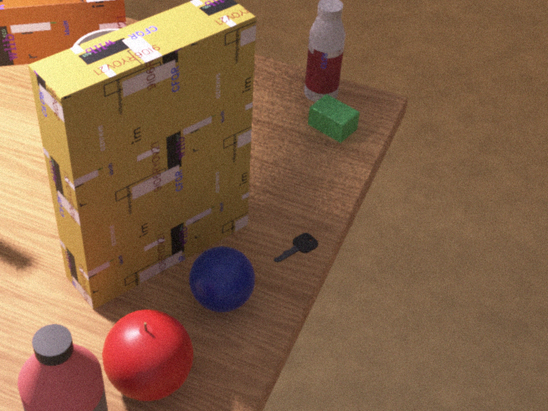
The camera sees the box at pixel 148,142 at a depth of 817 mm.
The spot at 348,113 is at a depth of 1106 mm.
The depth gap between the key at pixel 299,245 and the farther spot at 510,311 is 777 mm.
